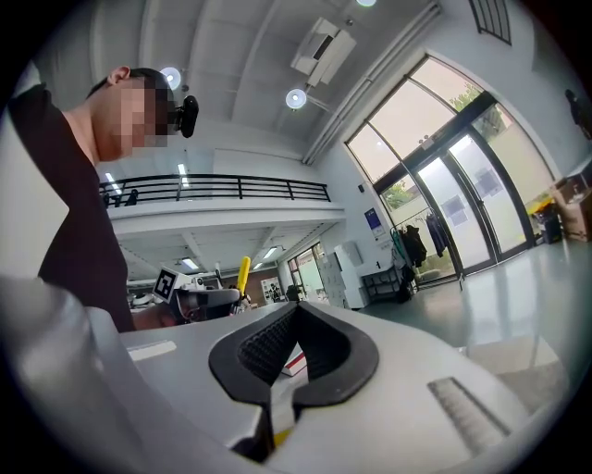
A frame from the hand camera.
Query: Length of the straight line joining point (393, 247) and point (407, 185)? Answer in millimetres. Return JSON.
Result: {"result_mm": 1460}
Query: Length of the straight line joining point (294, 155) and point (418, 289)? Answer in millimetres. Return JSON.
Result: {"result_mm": 5183}
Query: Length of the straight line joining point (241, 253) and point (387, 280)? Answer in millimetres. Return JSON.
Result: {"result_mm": 4473}
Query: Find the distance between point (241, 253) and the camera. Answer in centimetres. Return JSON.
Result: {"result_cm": 471.6}
